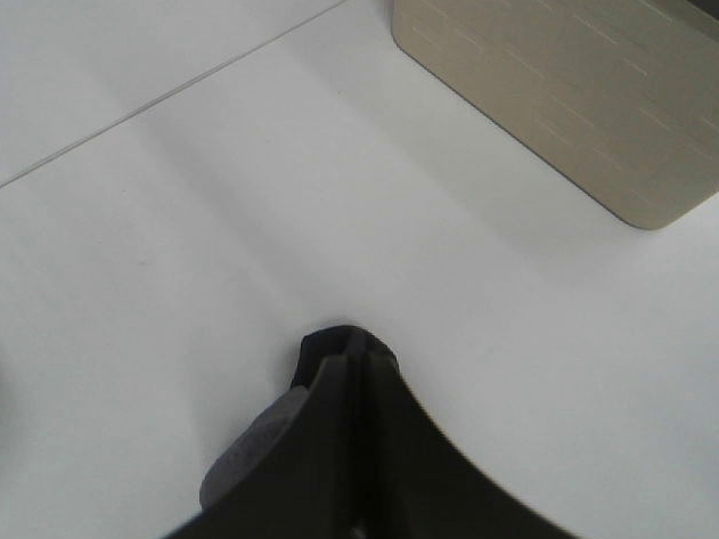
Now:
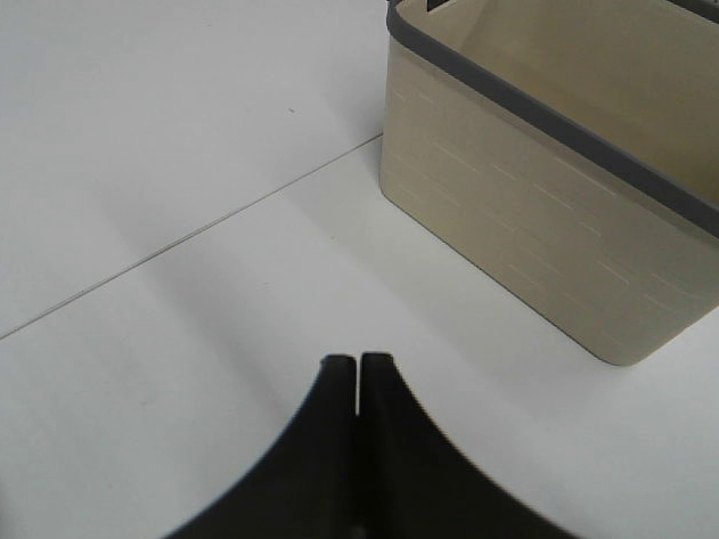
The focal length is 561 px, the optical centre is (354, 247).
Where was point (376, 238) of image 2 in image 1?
[388, 93]
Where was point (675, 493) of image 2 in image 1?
[694, 356]
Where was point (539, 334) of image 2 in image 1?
[562, 196]
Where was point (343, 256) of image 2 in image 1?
[351, 112]
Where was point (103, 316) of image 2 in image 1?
[93, 171]
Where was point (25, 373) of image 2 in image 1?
[15, 229]
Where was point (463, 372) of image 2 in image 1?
[478, 234]
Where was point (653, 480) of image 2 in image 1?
[672, 342]
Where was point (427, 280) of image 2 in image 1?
[443, 139]
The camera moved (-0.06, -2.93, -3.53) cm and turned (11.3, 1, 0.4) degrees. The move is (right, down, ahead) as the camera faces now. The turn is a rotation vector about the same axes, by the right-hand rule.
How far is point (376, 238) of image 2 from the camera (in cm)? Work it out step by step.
In image 1: (388, 93)
Lens distortion: small
Corrected for the turn = (388, 93) rotated by (-11.3, -1, -0.4) degrees = (377, 207)
Disparity in y = 207 − 238 = -31 px
Pixels from centre = 207 − 247 = -40 px
Depth = (focal length × move down − pixels from centre × move ahead) / disparity = (561 × (-2.93) − (-40) × (-3.53)) / (-31) = (-1643.73 − 141.2) / (-31) = -1784.93 / (-31) = 57.6 cm
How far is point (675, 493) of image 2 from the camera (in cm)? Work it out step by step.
In image 1: (694, 356)
Lens distortion: small
Corrected for the turn = (694, 356) rotated by (-11.3, -1, -0.4) degrees = (702, 473)
Disparity in x = 702 − 675 = 27 px
Pixels from centre = 702 − 354 = 348 px
Depth = (focal length × move right − pixels from centre × move ahead) / disparity = (561 × (-0.06) − 348 × (-3.53)) / 27 = (-33.66 − (-1228.44)) / 27 = 1194.78 / 27 = 44.3 cm
